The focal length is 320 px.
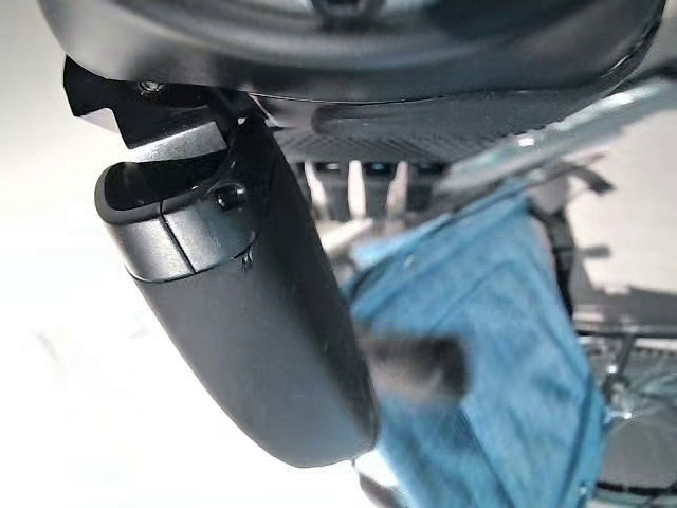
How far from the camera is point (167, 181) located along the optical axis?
0.203 ft

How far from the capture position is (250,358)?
7.8cm

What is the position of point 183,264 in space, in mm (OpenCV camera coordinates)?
(-32, 0, 65)

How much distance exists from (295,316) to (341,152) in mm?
50

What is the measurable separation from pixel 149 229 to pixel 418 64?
5.7 centimetres

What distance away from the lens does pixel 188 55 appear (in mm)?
51

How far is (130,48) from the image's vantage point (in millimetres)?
50

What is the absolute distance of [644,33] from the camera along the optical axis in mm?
52

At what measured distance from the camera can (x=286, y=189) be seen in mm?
73

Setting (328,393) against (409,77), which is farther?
(328,393)

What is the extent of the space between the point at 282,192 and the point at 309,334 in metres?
0.036

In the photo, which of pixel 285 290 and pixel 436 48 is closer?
pixel 436 48

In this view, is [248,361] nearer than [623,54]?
No

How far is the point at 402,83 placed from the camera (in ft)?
0.187

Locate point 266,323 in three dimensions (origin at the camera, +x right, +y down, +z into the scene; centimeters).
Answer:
(-1.7, 1.4, 7.5)

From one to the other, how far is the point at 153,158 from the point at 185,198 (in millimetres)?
10

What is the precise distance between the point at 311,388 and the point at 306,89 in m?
0.070

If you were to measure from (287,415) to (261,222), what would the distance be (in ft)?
0.178

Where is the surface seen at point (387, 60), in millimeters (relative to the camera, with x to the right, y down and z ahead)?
(8, -33, 52)

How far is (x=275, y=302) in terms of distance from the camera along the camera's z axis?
0.074 metres

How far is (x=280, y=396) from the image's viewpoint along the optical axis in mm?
84
